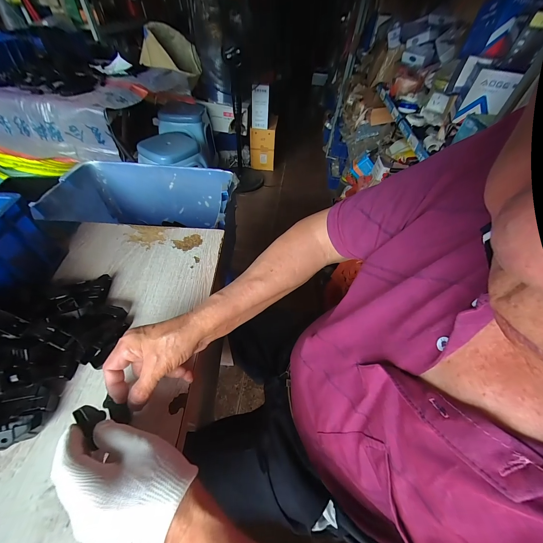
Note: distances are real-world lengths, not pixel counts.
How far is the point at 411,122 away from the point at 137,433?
3.421 feet

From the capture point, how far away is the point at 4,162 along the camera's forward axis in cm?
131.8

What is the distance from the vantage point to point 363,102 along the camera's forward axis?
4.406 ft

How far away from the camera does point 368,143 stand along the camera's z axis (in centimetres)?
123.4

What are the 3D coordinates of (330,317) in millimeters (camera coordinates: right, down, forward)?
(83, 65, 330)

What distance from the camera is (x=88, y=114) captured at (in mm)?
922

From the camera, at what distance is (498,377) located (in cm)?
15.3

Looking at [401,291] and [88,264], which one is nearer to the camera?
[401,291]

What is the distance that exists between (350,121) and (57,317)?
1.911 m

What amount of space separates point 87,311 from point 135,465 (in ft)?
0.783

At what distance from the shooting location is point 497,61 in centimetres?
52.3

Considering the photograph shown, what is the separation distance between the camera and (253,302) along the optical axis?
322 millimetres

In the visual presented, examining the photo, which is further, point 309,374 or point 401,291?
point 309,374

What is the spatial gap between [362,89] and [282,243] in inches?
78.95

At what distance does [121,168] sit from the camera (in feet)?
2.542

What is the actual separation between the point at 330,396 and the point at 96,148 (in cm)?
133.1

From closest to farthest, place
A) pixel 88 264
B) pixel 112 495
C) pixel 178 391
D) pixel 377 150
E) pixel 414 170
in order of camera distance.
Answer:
pixel 112 495 → pixel 414 170 → pixel 178 391 → pixel 88 264 → pixel 377 150

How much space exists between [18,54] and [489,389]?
5.709ft

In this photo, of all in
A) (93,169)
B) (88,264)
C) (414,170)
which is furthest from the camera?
(93,169)

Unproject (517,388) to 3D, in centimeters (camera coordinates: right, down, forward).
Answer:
(15.0, 7.1, 14.5)

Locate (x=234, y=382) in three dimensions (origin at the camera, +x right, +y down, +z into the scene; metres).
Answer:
(-0.163, 0.486, 1.042)

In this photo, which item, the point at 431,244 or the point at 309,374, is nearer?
the point at 431,244

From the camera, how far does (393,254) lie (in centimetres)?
25.7
